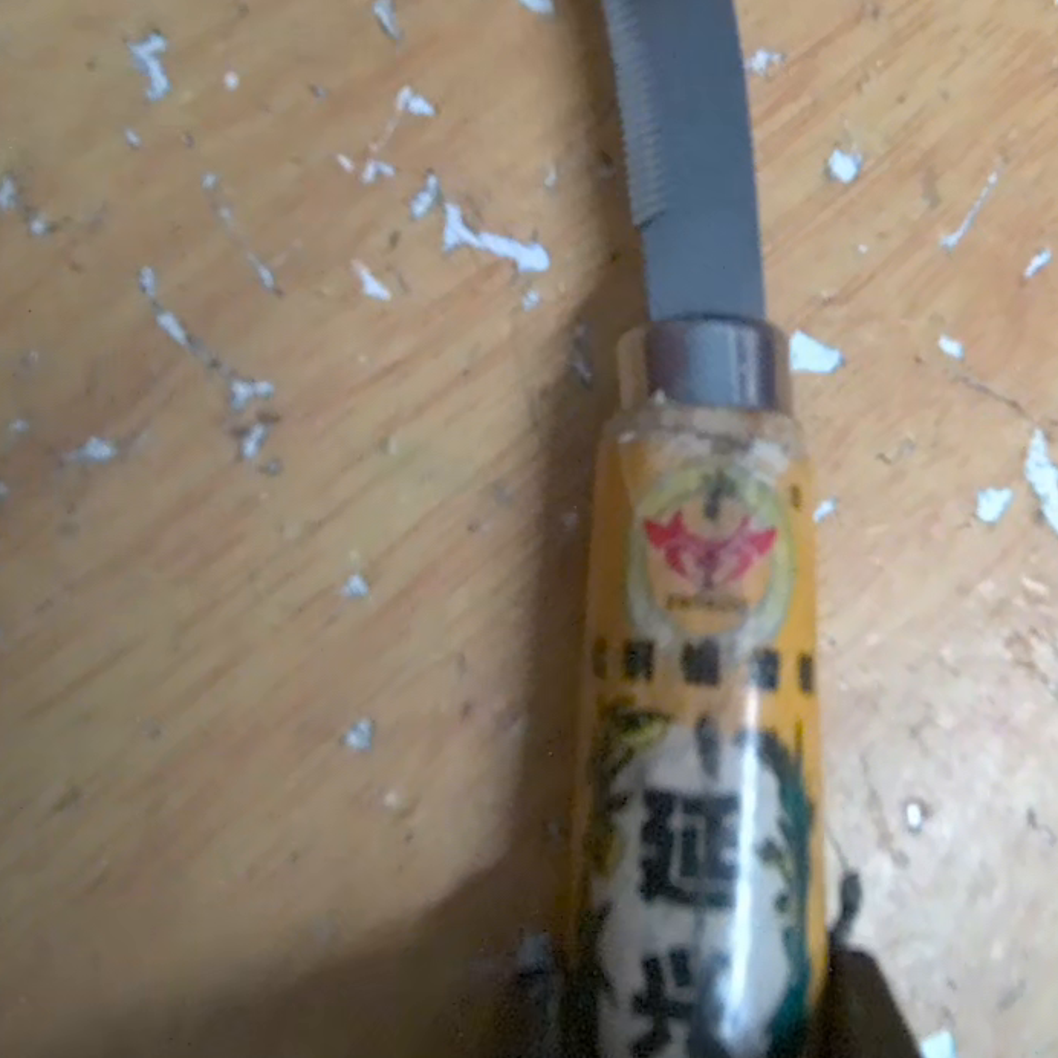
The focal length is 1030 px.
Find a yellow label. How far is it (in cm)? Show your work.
Position in the image: (696, 887)
Opposite edges: (576, 863), (821, 861)
Size in the image = √((821 − 576)² + (863 − 861)²) = 245 px
Actual size ≈ 1.9 cm
Depth = focal length × actual size ÷ size in the image = 1030 × 1.9 ÷ 245 = 8.0 cm
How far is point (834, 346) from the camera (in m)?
0.114
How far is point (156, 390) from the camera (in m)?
0.100
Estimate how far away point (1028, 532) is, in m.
0.115
